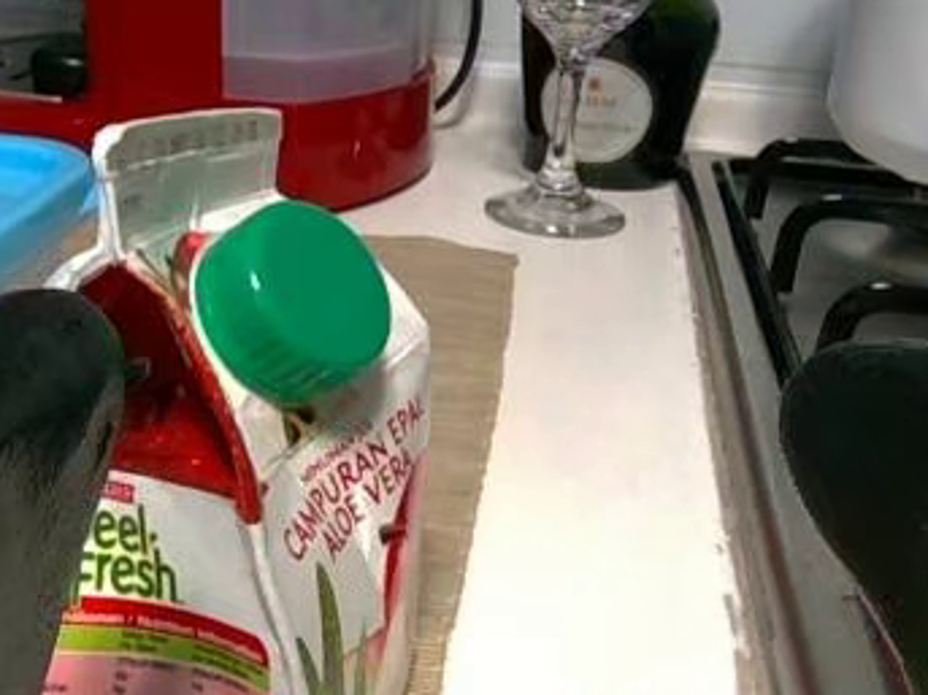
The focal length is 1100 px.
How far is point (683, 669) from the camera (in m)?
0.22
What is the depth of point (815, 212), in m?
0.39
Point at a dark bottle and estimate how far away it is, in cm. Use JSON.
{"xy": [645, 77], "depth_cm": 50.8}
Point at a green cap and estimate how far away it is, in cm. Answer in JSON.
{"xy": [290, 290], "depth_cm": 15.0}
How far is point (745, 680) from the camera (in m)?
0.21
